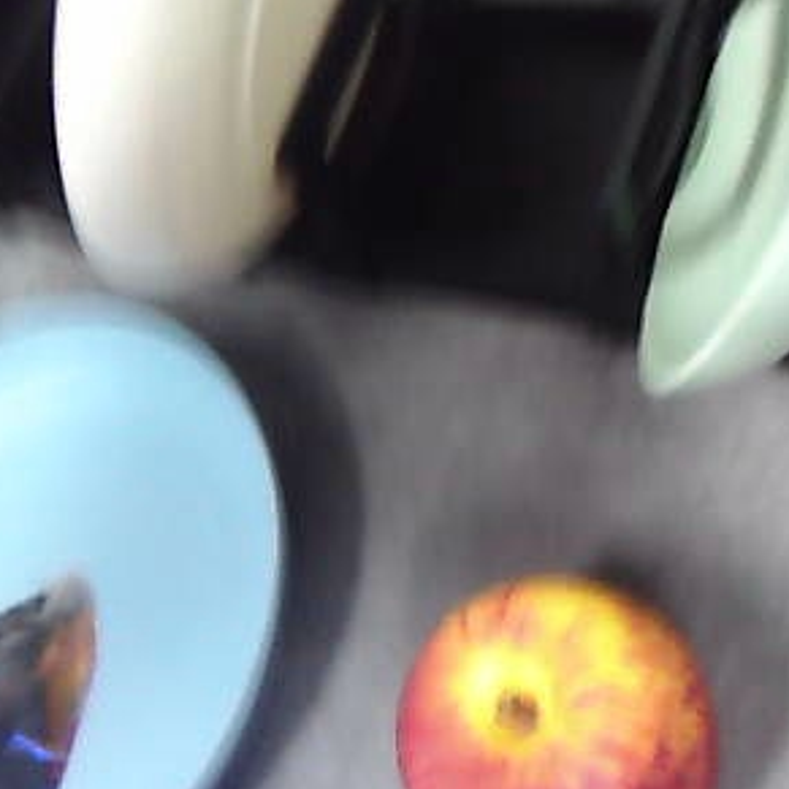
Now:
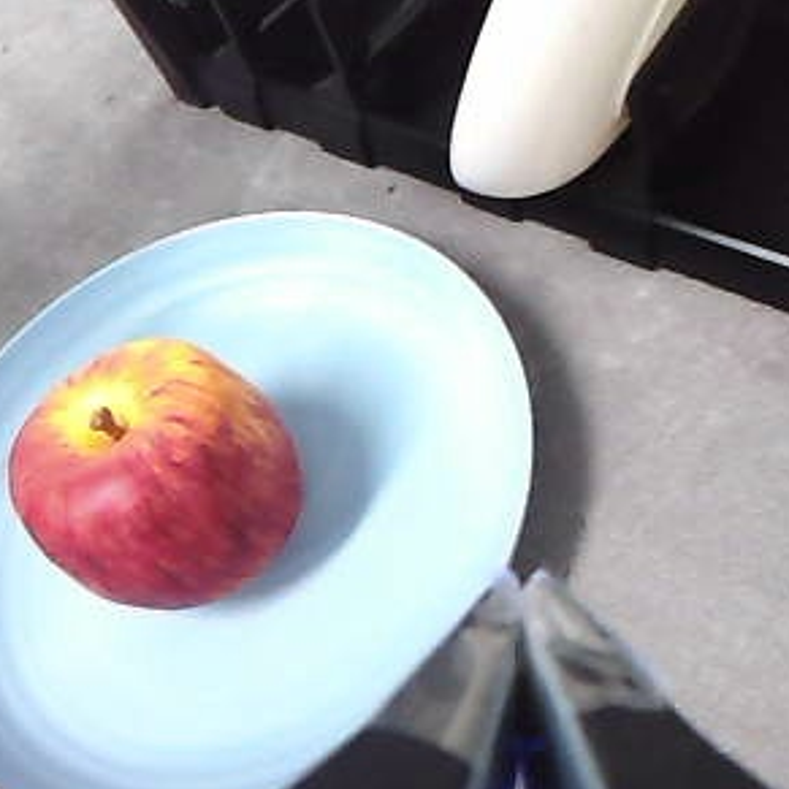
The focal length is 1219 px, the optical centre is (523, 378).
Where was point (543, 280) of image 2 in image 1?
[291, 334]
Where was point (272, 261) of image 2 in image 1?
[32, 378]
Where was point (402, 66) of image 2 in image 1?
hidden
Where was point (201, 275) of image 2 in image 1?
out of view
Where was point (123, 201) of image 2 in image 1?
out of view
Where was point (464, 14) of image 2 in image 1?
hidden
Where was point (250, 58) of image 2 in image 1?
out of view
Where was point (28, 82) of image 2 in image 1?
out of view
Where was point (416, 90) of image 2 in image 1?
hidden
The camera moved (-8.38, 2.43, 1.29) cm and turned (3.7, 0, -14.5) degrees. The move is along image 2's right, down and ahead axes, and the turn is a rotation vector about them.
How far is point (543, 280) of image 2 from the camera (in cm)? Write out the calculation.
Same point in image 1: (291, 334)
Lens distortion: small
Without the rotation = (291, 334) rotated by (-3.7, 0, 14.5) degrees = (300, 355)
Disparity in x = 300 − 543 = -243 px
Pixels from centre = 300 − 523 = -223 px
Depth = (focal length × move right − pixels from centre × move ahead) / disparity = (1219 × (-8.38) − (-223) × 1.29) / (-243) = (-10215.22 − (-287.67)) / (-243) = -9927.55 / (-243) = 40.9 cm
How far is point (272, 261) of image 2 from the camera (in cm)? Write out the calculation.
Same point in image 1: (32, 378)
Lens distortion: small
Without the rotation = (32, 378) rotated by (-3.7, 0, 14.5) degrees = (38, 333)
Disparity in x = 38 − 272 = -234 px
Pixels from centre = 38 − 523 = -485 px
Depth = (focal length × move right − pixels from centre × move ahead) / disparity = (1219 × (-8.38) − (-485) × 1.29) / (-234) = (-10215.22 − (-625.65)) / (-234) = -9589.57 / (-234) = 41.0 cm
